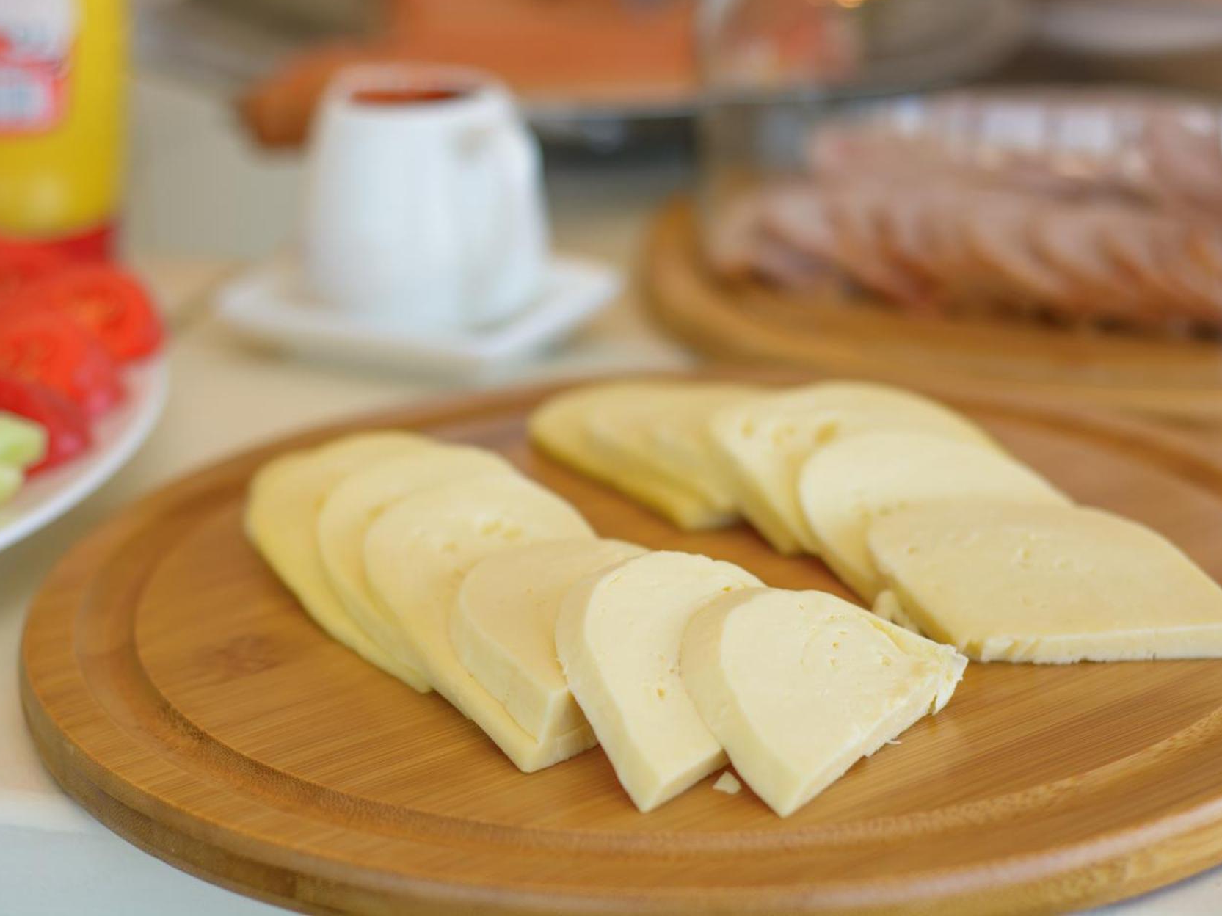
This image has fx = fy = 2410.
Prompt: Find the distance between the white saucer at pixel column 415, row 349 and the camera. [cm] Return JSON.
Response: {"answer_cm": 75.8}

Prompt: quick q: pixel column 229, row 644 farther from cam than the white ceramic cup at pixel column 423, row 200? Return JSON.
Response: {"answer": false}

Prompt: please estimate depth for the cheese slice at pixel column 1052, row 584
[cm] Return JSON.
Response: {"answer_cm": 56.4}

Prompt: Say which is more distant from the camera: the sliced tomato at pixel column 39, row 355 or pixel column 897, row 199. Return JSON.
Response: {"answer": "pixel column 897, row 199"}

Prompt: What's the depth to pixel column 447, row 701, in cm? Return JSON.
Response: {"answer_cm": 55.3}

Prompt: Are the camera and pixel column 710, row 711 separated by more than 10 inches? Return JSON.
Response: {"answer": true}

